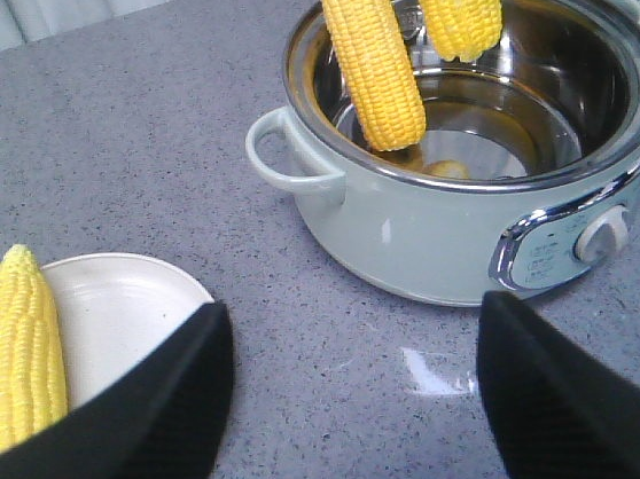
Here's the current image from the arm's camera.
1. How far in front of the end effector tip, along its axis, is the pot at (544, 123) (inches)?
12.4 inches
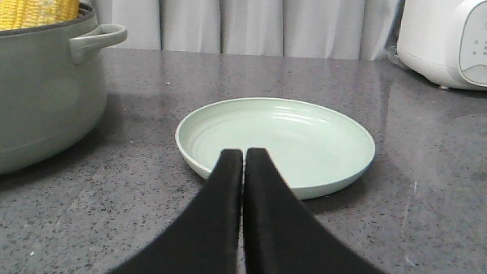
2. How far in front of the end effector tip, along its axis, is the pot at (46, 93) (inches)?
8.6 inches
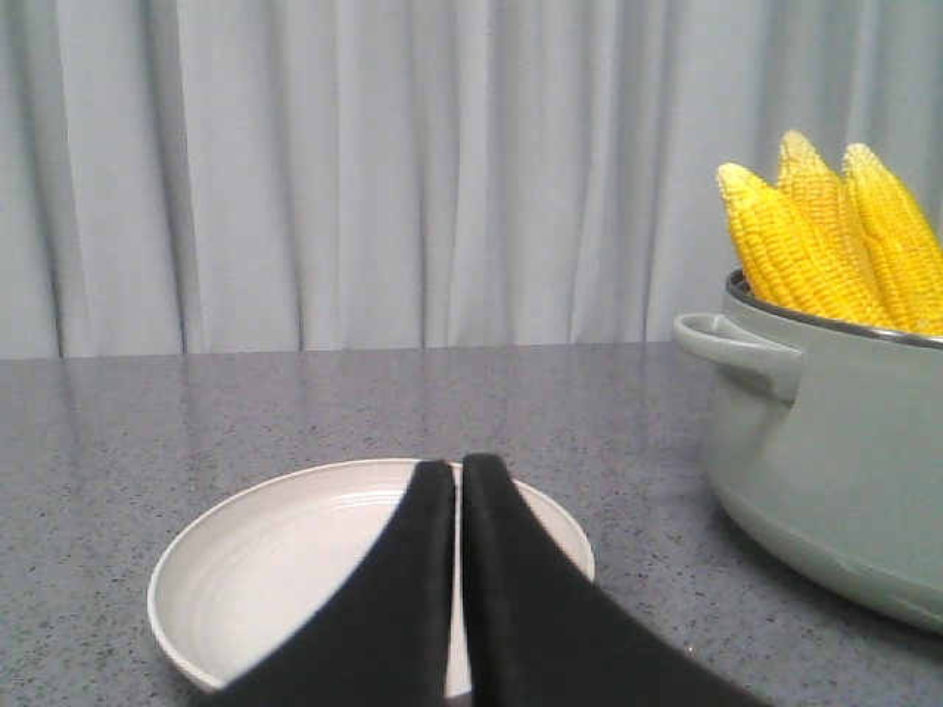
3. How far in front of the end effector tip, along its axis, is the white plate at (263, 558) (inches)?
7.5 inches
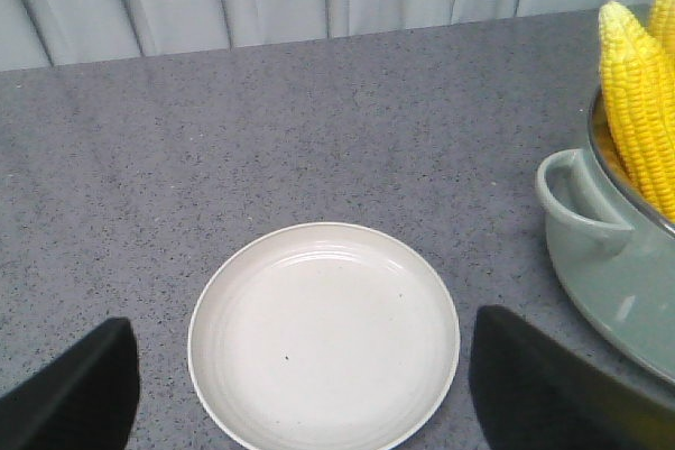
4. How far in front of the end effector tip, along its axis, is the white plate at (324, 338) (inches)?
9.8 inches
